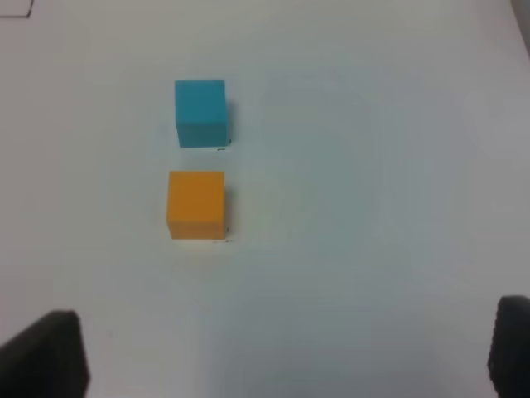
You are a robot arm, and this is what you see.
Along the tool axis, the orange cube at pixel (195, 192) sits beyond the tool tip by 0.24 m.
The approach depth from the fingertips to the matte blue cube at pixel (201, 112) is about 0.30 m.
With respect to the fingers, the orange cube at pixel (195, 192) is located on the left.
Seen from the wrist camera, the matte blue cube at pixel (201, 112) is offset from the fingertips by 0.04 m to the left.
